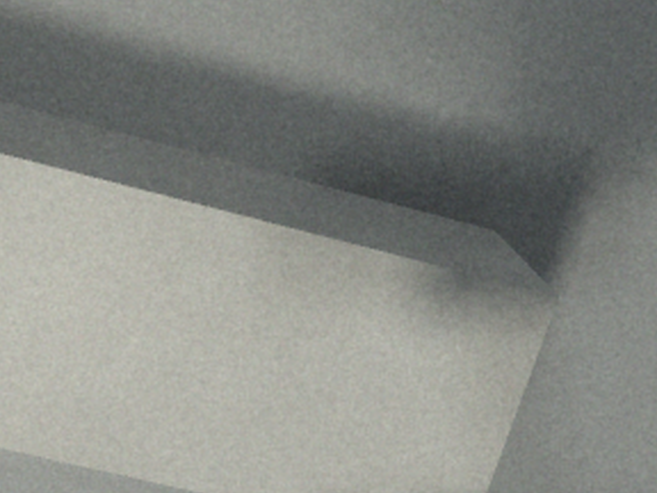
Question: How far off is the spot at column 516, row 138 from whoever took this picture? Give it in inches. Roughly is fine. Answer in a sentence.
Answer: Measured from the camera, the spot at column 516, row 138 is 7in away.

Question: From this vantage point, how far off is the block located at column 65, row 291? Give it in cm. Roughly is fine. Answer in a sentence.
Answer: The camera sees the block located at column 65, row 291 at a depth of 14cm.

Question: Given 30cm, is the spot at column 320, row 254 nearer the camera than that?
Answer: Yes.

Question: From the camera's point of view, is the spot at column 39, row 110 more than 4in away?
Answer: Yes.

